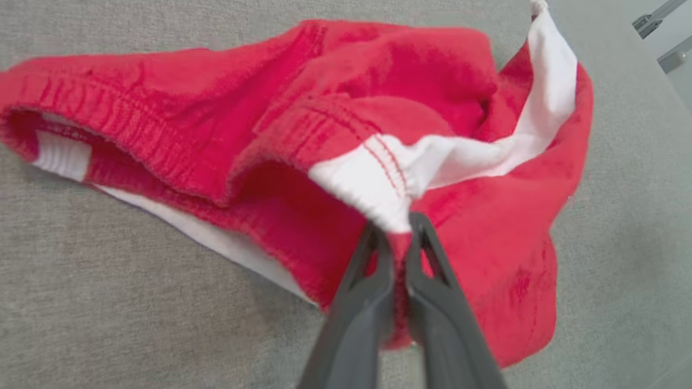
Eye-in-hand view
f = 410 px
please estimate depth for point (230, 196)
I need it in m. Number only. 0.16
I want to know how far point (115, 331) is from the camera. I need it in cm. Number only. 17
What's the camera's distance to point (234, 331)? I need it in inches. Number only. 7
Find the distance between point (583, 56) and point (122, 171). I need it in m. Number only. 0.44
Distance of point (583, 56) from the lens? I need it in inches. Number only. 16
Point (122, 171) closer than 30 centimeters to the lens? yes
